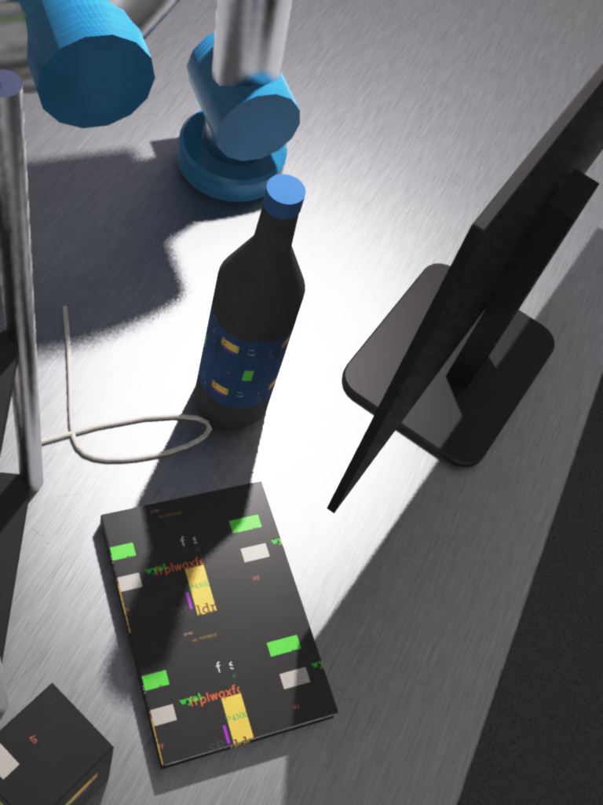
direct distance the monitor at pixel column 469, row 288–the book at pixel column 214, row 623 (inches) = 15.0
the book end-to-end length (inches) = 8.8
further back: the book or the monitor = book
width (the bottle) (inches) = 2.9
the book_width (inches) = 6.0
